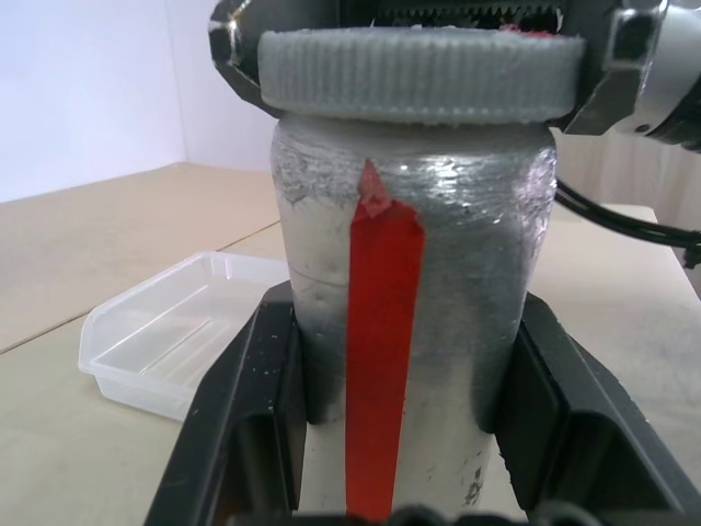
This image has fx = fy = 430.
distance camera to the jar located at (x=410, y=308) (cm)	6.0
nearer the camera, the long red strip located at (x=381, y=361) or the box located at (x=164, y=339)	long red strip
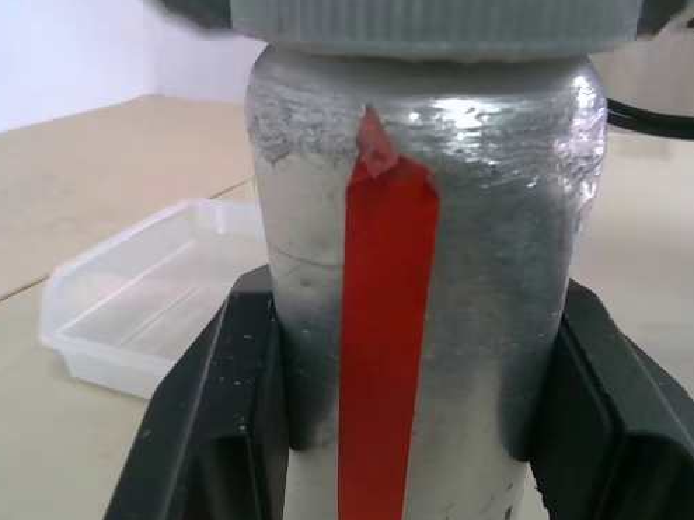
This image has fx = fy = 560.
distance camera to the jar located at (x=419, y=285) (cm)	6.1
nearer the camera, point (x=540, y=463) or the box located at (x=156, y=304)	point (x=540, y=463)
